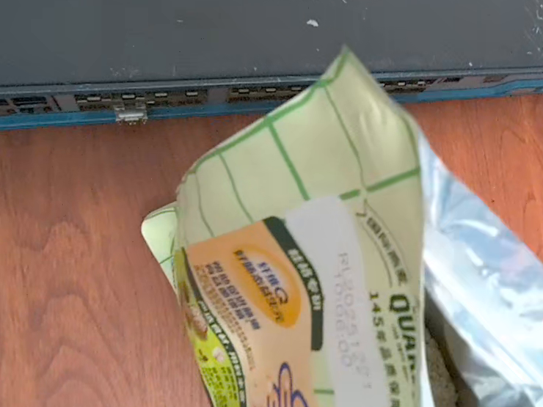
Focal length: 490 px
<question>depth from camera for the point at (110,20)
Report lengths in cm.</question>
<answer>It's roughly 25.5 centimeters from the lens.</answer>
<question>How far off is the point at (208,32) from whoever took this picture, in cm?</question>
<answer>I'd estimate 26.1 centimeters.</answer>
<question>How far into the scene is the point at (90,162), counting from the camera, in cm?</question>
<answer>It's roughly 28.9 centimeters from the lens.</answer>
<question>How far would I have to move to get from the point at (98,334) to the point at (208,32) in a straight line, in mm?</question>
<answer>Approximately 149 millimeters.</answer>
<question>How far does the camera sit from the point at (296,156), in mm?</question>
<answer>Maybe 118 millimeters.</answer>
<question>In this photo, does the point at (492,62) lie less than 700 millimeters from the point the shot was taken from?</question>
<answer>yes</answer>
